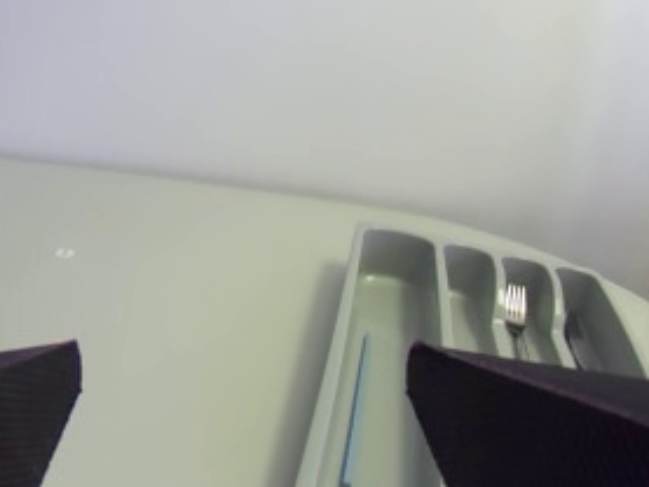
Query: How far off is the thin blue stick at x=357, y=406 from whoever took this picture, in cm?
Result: 38.6 cm
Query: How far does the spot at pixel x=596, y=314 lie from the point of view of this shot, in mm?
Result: 514 mm
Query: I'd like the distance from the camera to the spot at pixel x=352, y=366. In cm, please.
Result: 43.3 cm
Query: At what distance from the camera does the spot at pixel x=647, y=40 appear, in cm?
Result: 70.1 cm
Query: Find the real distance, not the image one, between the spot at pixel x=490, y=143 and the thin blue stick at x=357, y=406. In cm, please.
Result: 52.1 cm
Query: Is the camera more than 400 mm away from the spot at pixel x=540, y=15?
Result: yes
